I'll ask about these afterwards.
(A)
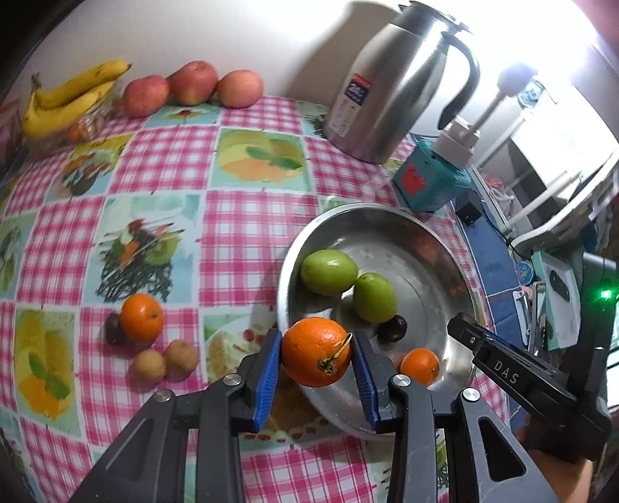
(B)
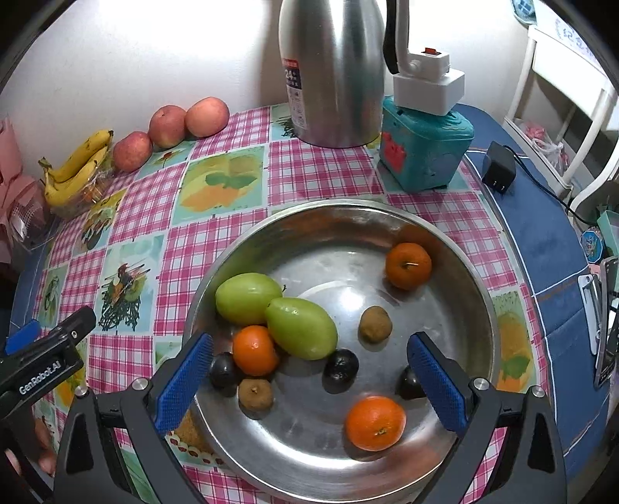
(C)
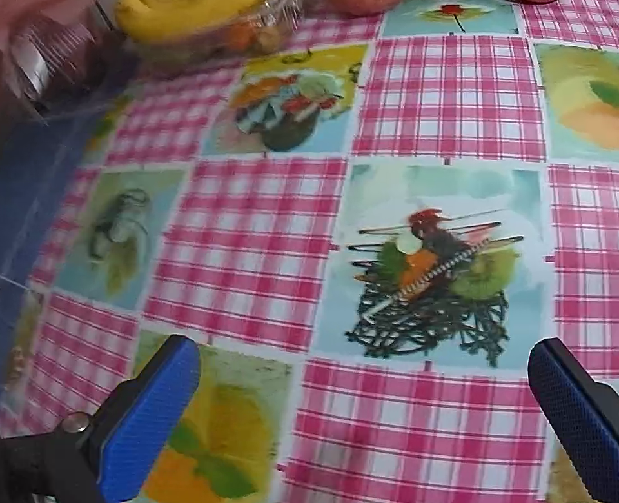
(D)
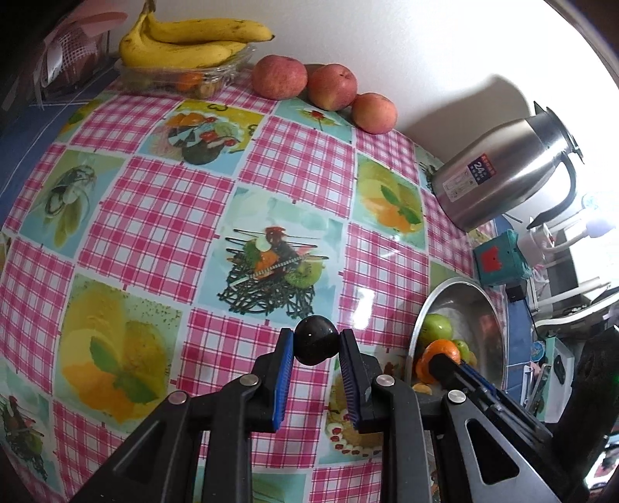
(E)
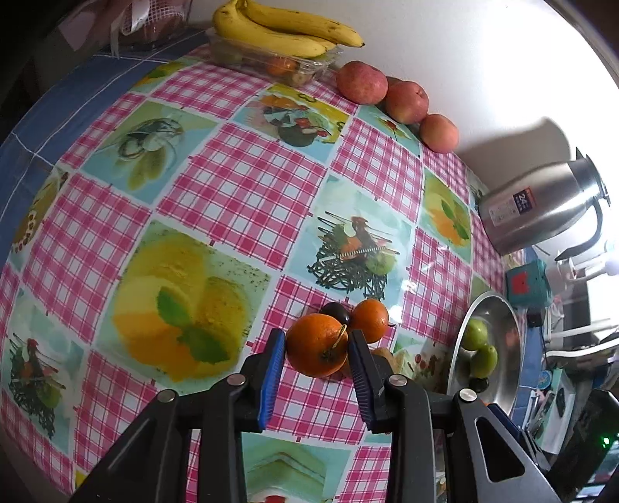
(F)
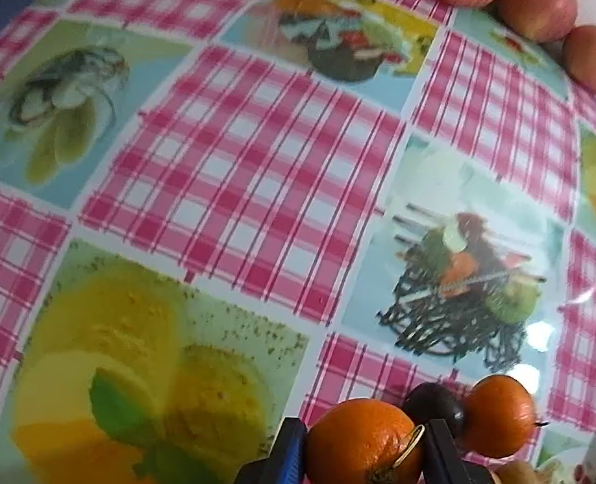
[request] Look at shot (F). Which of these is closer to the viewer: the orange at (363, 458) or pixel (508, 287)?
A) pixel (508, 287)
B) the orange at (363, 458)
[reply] B
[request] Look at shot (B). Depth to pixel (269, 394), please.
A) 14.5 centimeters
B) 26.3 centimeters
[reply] A
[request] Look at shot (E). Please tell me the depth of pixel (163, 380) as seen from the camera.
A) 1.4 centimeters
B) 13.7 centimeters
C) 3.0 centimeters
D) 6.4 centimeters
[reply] B
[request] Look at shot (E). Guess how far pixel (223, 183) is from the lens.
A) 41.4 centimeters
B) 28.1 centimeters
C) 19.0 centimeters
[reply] C
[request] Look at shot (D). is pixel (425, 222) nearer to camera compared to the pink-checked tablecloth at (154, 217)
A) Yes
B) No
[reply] B
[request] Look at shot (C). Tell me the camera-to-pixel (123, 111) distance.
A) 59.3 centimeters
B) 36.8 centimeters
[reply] B
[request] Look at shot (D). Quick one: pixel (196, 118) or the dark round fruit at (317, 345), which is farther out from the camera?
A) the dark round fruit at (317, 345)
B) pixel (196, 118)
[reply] B
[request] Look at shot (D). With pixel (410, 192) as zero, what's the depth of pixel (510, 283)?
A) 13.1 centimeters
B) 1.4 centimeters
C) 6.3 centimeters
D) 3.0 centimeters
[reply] C
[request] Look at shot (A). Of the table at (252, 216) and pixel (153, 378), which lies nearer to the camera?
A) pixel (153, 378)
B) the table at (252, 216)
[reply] A
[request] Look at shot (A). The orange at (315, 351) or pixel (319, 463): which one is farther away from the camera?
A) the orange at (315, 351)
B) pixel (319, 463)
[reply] B
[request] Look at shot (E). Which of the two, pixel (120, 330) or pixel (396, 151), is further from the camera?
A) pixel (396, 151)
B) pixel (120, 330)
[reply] A
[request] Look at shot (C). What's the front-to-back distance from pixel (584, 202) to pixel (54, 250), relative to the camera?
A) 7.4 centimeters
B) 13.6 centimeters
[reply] B
